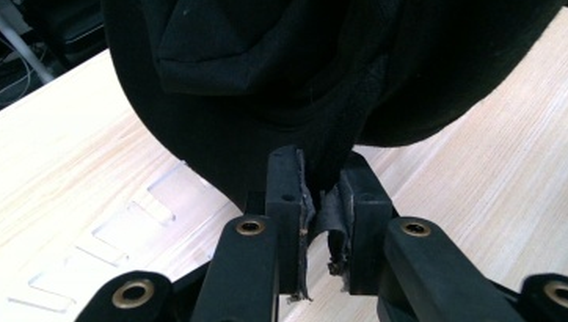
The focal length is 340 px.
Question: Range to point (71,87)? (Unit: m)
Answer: 0.422

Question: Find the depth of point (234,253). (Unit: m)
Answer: 0.066

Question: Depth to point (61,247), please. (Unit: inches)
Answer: 11.2

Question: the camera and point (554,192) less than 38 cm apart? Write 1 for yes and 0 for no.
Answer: 1

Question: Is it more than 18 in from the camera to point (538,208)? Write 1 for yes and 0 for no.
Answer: 0

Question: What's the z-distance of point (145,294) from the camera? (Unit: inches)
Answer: 2.3

